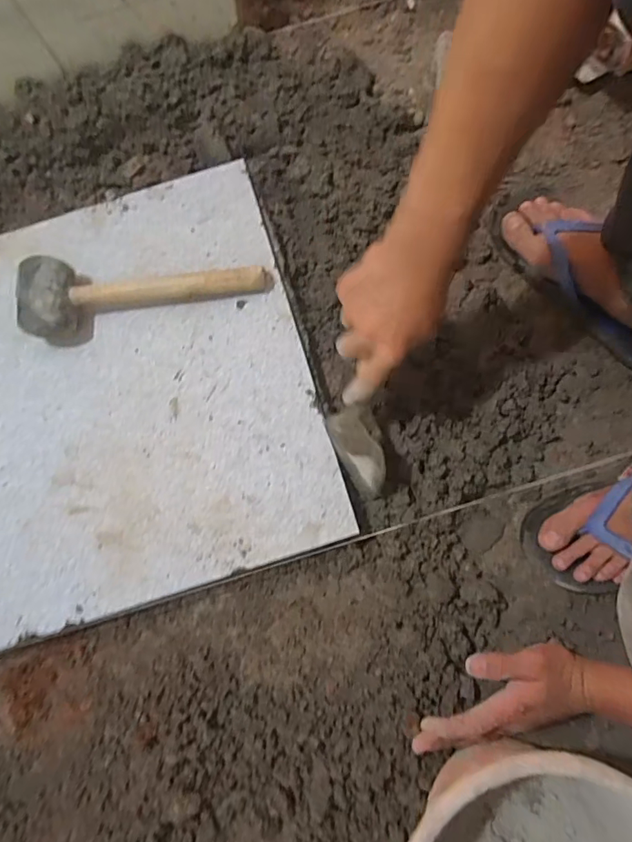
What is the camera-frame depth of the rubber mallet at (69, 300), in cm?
56.3
